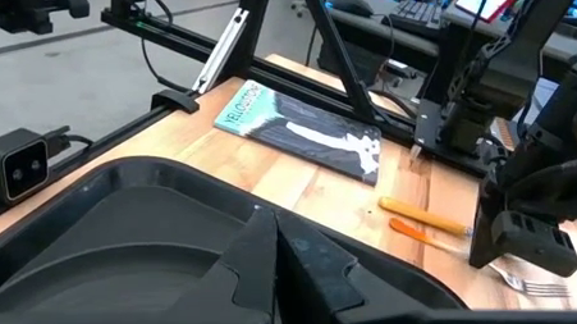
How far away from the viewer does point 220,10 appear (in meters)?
3.82

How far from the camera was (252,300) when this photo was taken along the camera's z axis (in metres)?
0.06

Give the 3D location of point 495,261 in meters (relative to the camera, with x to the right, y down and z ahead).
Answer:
(0.218, 0.106, 0.470)

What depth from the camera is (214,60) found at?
24.12 inches

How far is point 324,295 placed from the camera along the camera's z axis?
0.211ft

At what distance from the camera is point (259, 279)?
6.8 cm

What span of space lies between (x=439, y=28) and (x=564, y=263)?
821mm

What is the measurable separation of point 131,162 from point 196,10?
11.673ft

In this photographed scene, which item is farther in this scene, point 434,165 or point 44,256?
point 434,165

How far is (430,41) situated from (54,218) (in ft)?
3.25

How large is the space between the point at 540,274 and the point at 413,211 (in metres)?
0.14

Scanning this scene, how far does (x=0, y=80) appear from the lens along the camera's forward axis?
192.6cm

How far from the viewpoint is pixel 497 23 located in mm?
990

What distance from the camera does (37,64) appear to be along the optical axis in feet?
7.08

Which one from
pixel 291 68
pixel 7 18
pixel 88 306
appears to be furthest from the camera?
pixel 291 68

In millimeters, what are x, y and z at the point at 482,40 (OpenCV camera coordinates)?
(430, -273, 974)

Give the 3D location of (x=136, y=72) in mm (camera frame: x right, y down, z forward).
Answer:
(-946, -556, 2454)

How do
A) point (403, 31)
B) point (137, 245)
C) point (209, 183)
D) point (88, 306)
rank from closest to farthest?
point (88, 306)
point (137, 245)
point (209, 183)
point (403, 31)

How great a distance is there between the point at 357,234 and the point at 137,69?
237.2 cm

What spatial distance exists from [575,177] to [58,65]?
2.48 metres

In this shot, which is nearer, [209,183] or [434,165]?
[209,183]

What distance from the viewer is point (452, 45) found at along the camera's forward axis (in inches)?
39.87

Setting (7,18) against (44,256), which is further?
(7,18)
